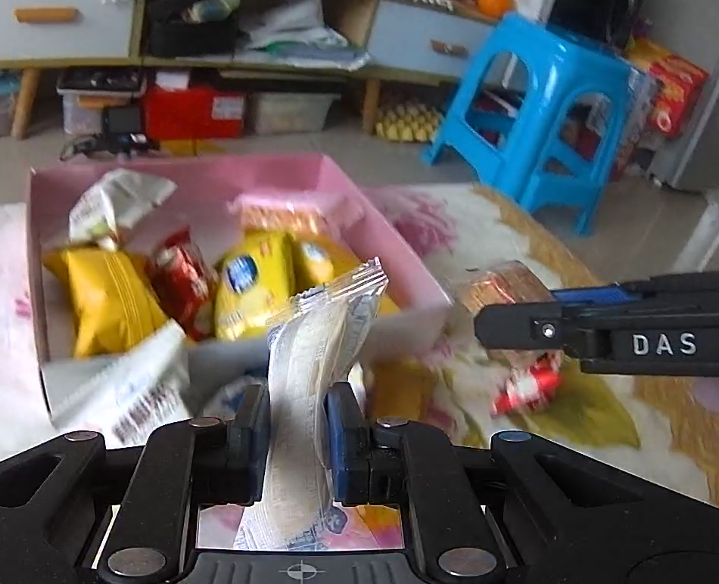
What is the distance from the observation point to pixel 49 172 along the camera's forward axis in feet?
1.169

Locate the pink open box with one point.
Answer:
[184,184]

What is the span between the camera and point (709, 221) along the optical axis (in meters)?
2.039

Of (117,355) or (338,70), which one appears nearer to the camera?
(117,355)

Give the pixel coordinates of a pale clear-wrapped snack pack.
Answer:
[316,350]

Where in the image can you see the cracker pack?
(502, 286)

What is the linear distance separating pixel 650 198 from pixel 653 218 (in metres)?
0.192

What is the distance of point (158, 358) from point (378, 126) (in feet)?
4.308

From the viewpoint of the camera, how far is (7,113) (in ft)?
3.191

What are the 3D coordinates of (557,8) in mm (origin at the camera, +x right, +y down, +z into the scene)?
(565, -767, 1353)

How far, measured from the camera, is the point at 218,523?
0.823 feet

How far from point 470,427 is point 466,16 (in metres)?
1.255

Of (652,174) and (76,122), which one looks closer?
(76,122)

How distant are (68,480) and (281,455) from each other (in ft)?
0.222

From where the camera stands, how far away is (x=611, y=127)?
4.001ft

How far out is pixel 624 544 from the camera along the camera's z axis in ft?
0.206

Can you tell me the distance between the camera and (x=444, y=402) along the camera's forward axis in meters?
0.356

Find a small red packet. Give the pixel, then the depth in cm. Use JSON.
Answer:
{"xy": [528, 388], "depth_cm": 35.3}

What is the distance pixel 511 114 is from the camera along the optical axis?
155.0 cm

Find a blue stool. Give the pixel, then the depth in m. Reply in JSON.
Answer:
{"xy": [540, 116], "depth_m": 1.127}

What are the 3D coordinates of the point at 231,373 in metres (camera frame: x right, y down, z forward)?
(-0.067, 0.043, 0.291)

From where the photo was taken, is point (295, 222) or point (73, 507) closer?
point (73, 507)
